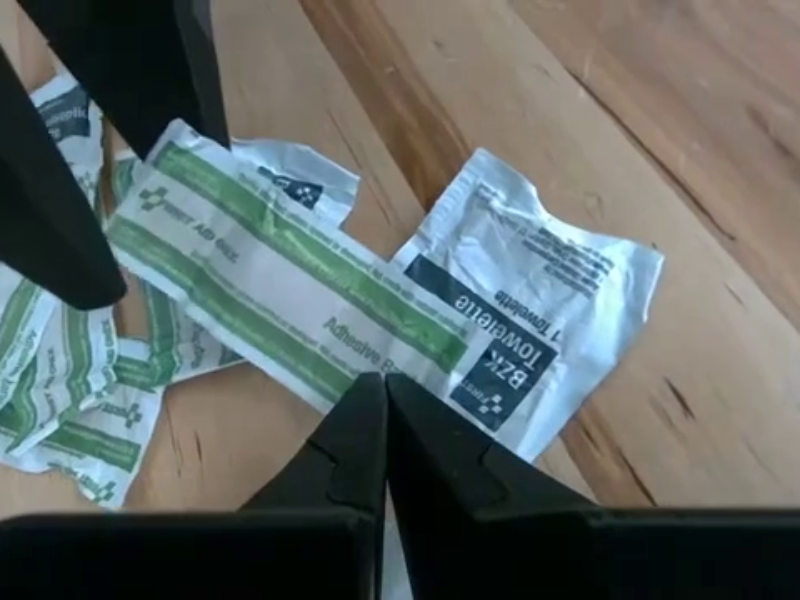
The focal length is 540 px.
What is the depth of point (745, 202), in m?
0.102
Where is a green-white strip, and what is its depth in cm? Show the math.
Position in the image: (304, 247)
Opposite edges: (163, 148), (461, 357)
Size in pixels = √((461 - 163)² + (357 - 148)²) = 364 px
Real size ≈ 7.6 cm
Depth = focal length × real size / size in pixels = 540 × 7.6 / 364 = 11.3 cm
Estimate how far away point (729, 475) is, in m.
0.090
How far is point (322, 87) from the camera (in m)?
0.149
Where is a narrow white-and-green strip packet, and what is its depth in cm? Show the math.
Position in the image: (322, 314)
Opposite edges: (138, 186), (442, 396)
Size in pixels = √((442 - 138)² + (396 - 186)²) = 369 px
Real size ≈ 7.8 cm
Depth = focal length × real size / size in pixels = 540 × 7.8 / 369 = 11.4 cm
